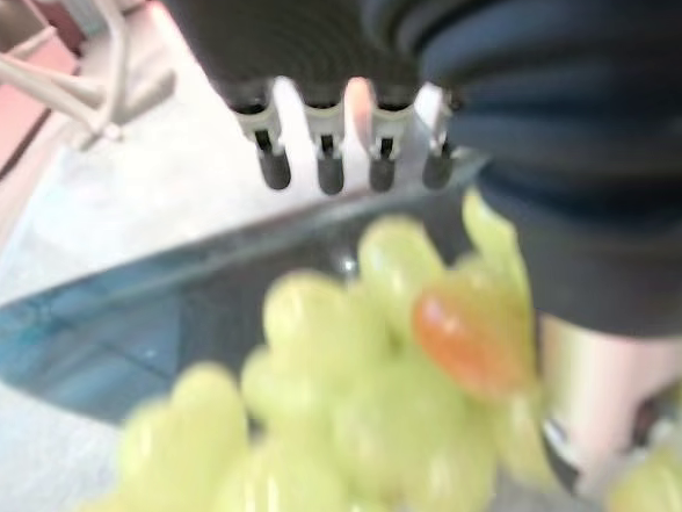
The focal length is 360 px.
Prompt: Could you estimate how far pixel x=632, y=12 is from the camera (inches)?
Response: 1.6 in

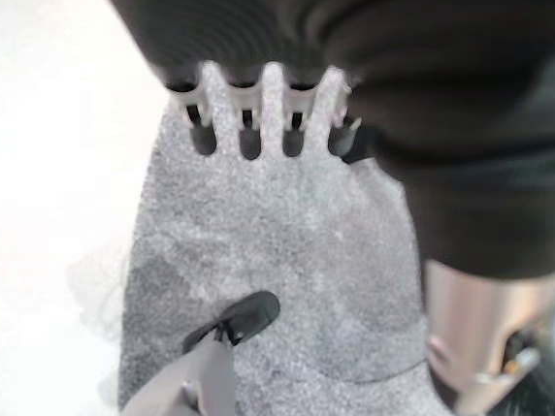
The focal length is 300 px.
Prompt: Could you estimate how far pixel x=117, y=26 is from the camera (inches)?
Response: 26.2 in

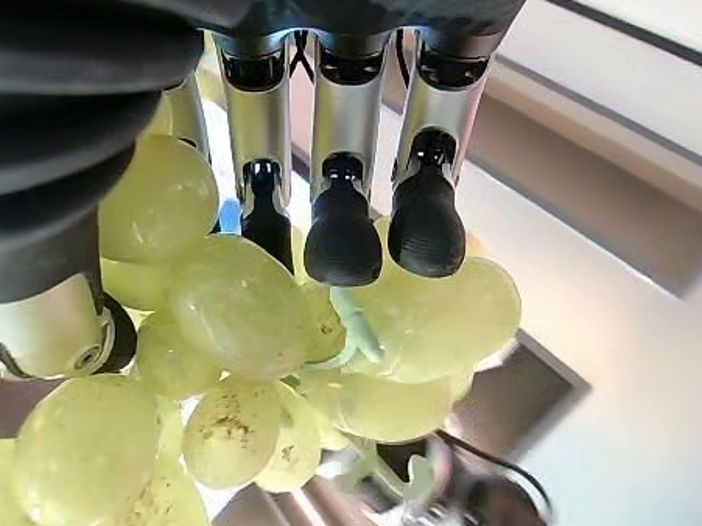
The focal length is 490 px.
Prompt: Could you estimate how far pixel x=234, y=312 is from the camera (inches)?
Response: 3.7 in

